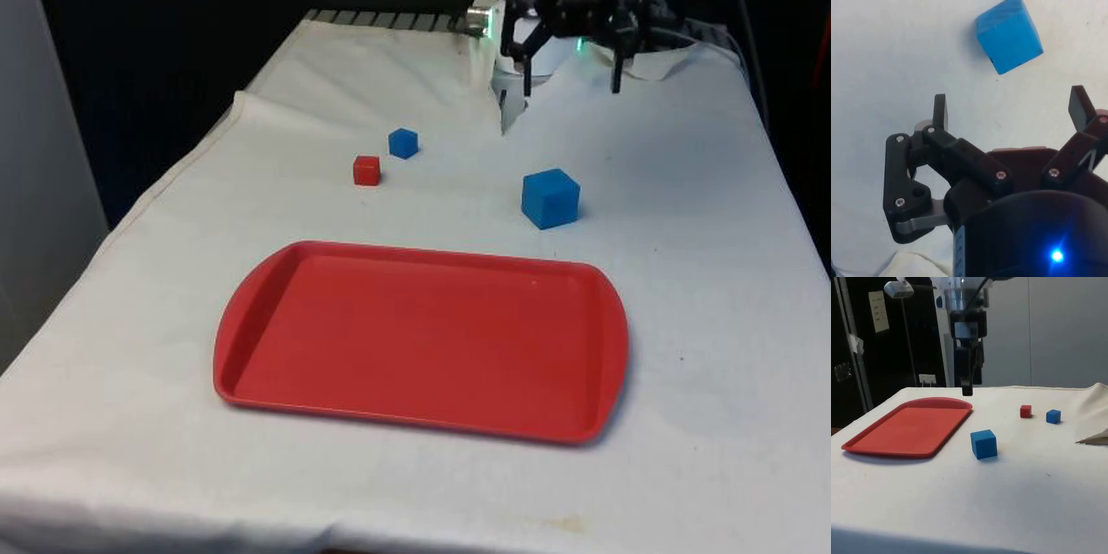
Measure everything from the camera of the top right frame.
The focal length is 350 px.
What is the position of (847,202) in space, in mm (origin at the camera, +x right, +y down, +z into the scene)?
(-202, 106, 577)

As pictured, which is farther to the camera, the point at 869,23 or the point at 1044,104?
the point at 1044,104

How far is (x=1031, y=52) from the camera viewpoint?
13.74 inches

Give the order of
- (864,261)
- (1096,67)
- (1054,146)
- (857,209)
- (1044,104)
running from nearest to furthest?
(1096,67) < (1044,104) < (1054,146) < (857,209) < (864,261)

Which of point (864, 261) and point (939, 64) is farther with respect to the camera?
point (864, 261)

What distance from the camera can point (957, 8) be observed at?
0.373 metres

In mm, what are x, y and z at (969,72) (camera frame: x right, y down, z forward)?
(0, -79, 420)

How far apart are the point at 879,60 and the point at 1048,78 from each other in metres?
0.202

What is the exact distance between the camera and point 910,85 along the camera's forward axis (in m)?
0.433

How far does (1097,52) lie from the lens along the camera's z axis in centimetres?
40.2

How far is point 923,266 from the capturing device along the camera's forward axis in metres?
0.661

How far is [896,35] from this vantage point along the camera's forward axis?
0.393m

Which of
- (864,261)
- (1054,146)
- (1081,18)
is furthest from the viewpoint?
(864,261)

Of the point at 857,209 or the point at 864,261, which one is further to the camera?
the point at 864,261

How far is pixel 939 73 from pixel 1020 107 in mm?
111

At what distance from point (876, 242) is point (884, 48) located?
389 mm

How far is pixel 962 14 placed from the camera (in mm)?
377

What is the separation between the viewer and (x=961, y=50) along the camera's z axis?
40.3 cm

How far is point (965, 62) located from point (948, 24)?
1.89 inches

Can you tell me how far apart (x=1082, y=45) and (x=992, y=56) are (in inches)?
4.41

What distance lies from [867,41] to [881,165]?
19.5 cm

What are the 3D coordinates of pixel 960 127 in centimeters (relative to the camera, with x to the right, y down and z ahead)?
(-1.2, -1.4, 47.3)

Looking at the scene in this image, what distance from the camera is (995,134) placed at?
478 mm
